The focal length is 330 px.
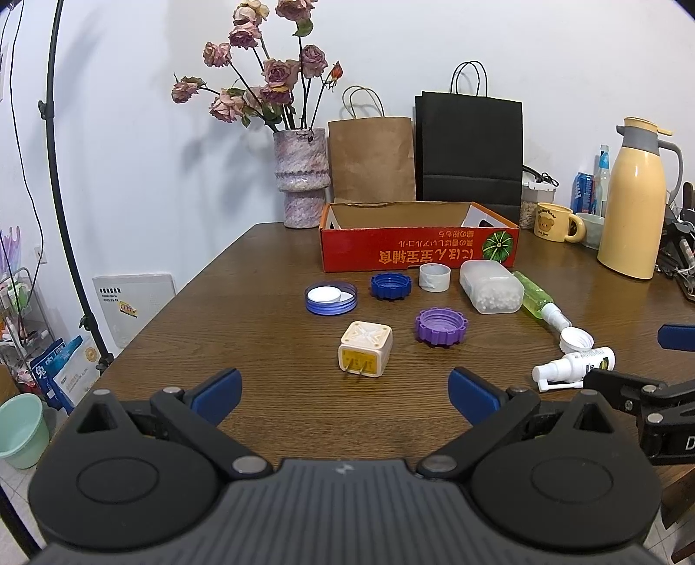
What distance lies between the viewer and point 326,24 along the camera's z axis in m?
0.653

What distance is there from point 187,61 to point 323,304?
0.882m

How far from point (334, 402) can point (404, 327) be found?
0.139 m

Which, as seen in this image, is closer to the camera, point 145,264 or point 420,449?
point 420,449

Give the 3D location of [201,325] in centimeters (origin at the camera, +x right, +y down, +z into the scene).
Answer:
(-18.8, 4.5, 39.0)

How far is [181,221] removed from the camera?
3.041 feet

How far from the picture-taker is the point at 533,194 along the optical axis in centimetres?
71.4

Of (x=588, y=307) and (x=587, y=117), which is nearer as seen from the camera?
(x=588, y=307)

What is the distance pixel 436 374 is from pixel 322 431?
12.1cm

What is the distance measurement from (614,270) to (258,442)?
2.248ft

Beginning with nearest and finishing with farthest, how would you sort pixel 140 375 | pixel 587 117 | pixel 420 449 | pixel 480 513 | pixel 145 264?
1. pixel 480 513
2. pixel 420 449
3. pixel 140 375
4. pixel 587 117
5. pixel 145 264

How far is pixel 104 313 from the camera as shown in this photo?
43.15 inches

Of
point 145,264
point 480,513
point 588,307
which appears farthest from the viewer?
point 145,264

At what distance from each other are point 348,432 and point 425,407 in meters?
0.068

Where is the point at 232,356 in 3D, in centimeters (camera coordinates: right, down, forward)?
(-12.3, 7.2, 33.0)

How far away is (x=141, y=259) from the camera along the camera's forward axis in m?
0.991

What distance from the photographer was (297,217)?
30.93 inches

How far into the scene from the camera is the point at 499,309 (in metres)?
0.379

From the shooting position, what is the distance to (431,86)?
2.352 ft

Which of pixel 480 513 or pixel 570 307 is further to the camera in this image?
pixel 570 307

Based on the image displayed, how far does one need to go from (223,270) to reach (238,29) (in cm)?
49.6

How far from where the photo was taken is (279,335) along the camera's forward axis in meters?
0.365

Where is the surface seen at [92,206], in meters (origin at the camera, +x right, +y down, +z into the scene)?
(-0.949, -0.314, 0.908)
